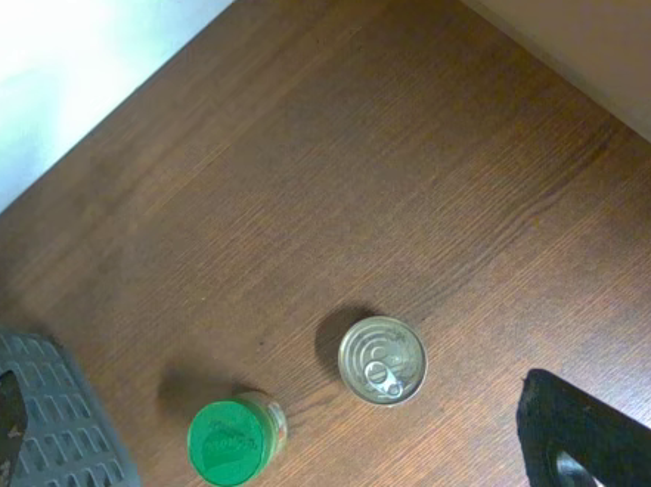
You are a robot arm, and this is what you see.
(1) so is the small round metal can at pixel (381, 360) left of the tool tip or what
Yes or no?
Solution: no
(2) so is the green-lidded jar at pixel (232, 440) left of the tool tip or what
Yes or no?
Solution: yes
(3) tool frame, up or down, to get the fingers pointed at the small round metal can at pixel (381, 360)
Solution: down
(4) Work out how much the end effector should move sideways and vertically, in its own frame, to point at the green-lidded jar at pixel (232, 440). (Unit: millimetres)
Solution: 35 millimetres to the left, then 246 millimetres down
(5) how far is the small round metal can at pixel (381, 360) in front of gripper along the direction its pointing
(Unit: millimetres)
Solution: roughly 256 millimetres
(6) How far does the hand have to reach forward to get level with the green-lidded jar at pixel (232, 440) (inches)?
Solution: roughly 7.9 inches
